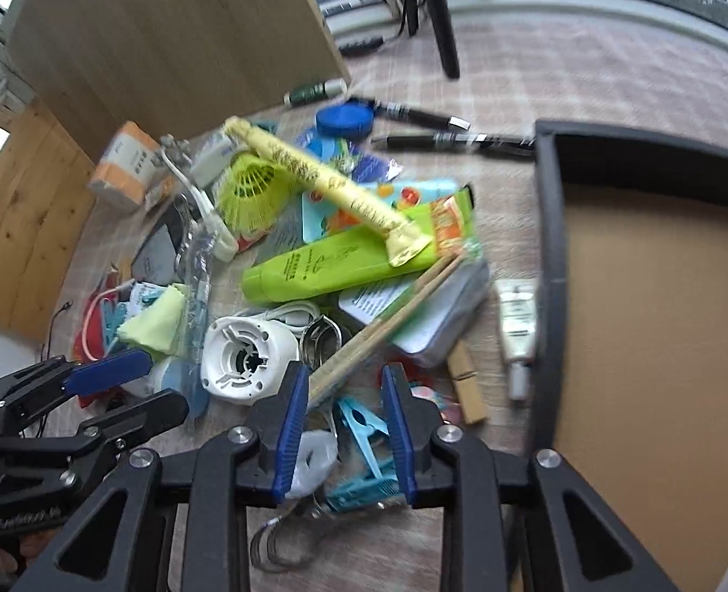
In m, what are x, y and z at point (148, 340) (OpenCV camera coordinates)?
(-0.165, 0.036, 0.218)

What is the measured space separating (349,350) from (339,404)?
38mm

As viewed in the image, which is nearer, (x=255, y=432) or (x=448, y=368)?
(x=255, y=432)

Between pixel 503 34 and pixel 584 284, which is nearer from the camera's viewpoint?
pixel 584 284

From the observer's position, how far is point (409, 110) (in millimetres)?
246

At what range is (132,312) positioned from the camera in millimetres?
257

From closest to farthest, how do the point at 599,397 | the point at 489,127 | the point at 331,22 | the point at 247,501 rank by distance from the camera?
the point at 247,501, the point at 599,397, the point at 489,127, the point at 331,22

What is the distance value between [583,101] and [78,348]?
0.54m

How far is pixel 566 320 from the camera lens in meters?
0.13

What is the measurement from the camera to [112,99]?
0.33 metres

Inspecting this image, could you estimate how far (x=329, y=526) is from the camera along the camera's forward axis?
0.17 metres

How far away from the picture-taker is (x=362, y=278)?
0.18m

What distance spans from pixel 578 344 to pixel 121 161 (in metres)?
0.53

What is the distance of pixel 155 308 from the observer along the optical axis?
230 millimetres

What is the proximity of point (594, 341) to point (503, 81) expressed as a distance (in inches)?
9.03

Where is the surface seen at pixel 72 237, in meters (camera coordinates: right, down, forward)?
(-0.573, -0.111, 0.469)

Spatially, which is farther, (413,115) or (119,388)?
(119,388)

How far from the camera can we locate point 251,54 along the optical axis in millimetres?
278

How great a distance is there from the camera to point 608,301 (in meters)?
0.16

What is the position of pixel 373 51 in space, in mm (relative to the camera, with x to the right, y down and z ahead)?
(15, -275, 306)

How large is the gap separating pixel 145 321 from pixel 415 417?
231 millimetres

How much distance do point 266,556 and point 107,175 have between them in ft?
1.51

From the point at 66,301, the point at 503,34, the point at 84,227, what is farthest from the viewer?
the point at 84,227
